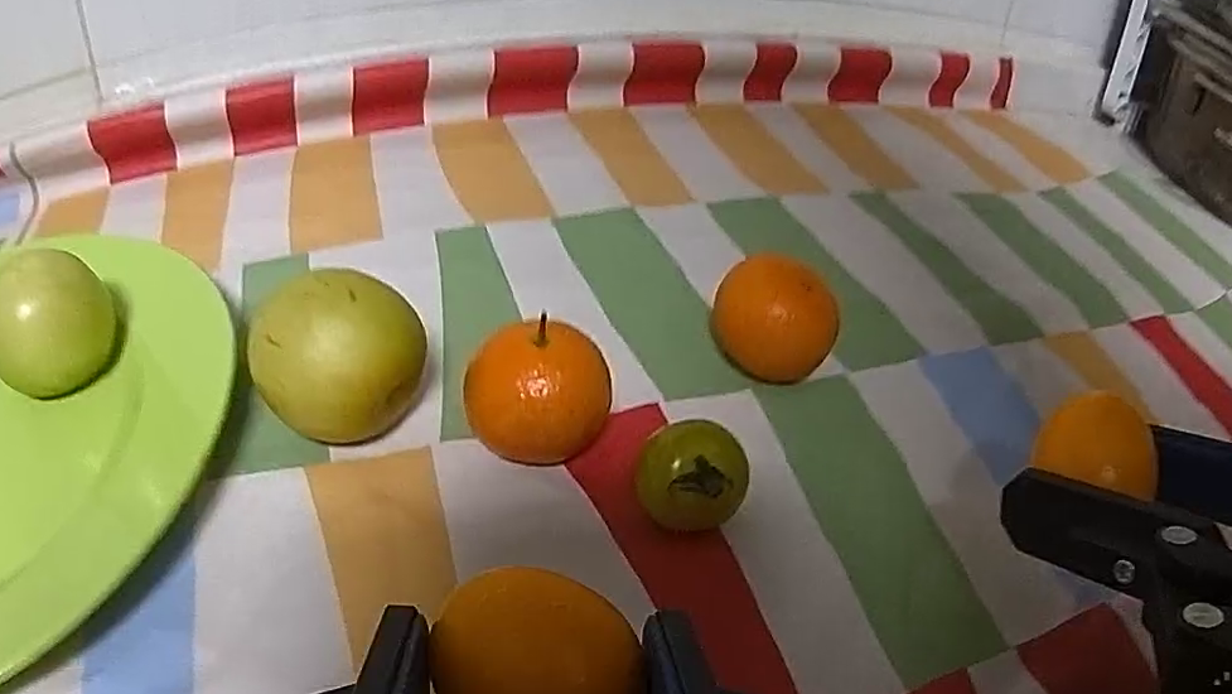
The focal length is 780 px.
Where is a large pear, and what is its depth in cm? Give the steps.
Position in the image: (334, 351)
Edge pixels: (249, 357), (428, 357)
Span in the image = 428 − 249 = 179 px
Real span ≈ 4.9 cm
Depth = focal length × real span / span in the image = 780 × 4.9 / 179 = 21.4 cm
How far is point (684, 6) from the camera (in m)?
0.384
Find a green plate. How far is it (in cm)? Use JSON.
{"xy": [40, 559], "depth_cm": 18.0}
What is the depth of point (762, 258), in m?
0.235
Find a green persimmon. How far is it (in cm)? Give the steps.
Position in the image: (692, 473)
Edge pixels: (634, 476), (749, 476)
Span in the image = 749 − 634 = 115 px
Real span ≈ 2.9 cm
Depth = focal length × real span / span in the image = 780 × 2.9 / 115 = 19.7 cm
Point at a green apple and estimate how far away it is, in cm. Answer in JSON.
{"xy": [48, 319], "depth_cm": 21.2}
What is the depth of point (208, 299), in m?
0.243
